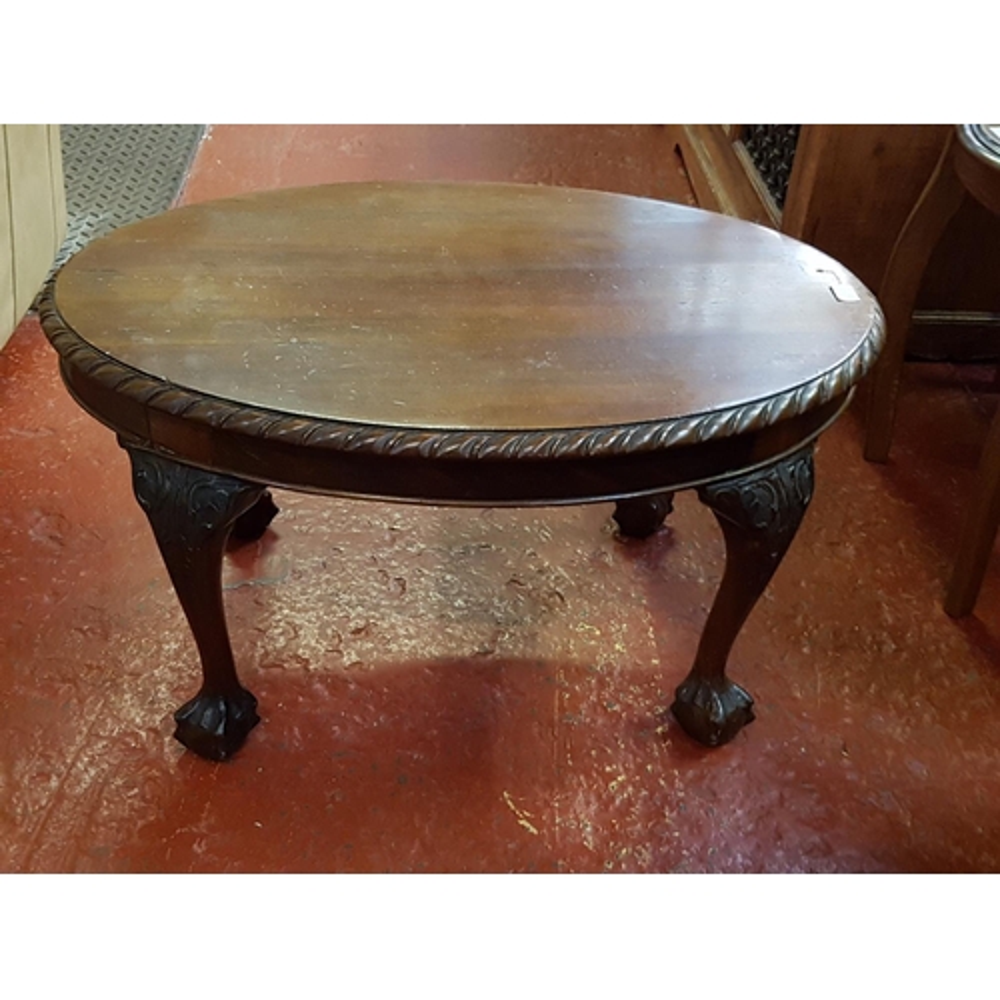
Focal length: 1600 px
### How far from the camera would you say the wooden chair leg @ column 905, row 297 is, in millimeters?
about 2175 millimeters

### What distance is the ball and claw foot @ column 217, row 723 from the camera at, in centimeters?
about 174 centimeters

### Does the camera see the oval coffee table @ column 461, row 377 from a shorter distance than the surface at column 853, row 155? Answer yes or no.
yes

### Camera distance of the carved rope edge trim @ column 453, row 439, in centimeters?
about 145 centimeters

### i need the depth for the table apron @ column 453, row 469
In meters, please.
about 1.47 meters

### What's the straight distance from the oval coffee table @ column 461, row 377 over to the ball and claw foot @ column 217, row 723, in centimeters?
about 50 centimeters

